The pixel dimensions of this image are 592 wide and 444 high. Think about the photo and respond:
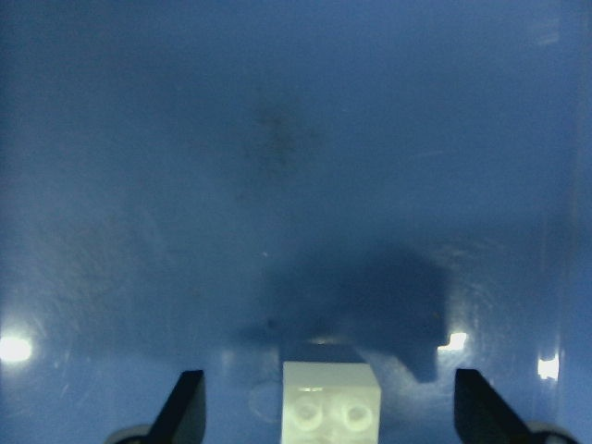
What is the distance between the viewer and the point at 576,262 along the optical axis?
0.175m

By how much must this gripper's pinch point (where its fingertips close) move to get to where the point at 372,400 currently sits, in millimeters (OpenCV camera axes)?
(15, 9, 1)

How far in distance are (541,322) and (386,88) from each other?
0.117 metres

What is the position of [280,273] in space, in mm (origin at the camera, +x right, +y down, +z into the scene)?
(-8, 21, 177)

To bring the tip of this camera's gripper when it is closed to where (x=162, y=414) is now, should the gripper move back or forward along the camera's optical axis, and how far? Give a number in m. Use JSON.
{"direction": "back", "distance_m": 0.044}

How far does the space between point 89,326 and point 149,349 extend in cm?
2.7

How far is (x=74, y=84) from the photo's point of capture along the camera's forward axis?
168 millimetres

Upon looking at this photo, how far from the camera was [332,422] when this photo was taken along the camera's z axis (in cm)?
16.2

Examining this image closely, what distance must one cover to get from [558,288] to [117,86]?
0.647 ft

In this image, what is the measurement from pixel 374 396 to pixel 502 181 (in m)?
0.099

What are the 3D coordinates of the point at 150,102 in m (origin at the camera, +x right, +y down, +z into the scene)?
(-0.059, -0.047, 0.169)

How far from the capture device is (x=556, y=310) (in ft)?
0.588

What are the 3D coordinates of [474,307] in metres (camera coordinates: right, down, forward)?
(0.073, 0.036, 0.179)

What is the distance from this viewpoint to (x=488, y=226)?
6.90 inches

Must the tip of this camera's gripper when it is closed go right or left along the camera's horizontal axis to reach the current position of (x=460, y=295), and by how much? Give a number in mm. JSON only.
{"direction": "right", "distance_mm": 55}

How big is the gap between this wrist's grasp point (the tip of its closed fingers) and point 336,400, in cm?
0.9

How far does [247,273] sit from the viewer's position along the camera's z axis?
176 mm

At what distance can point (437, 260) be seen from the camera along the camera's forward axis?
177 mm

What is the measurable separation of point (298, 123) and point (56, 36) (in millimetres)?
100

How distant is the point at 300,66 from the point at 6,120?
11.4 cm

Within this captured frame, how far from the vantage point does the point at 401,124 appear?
6.72 inches

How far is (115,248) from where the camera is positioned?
17.5cm
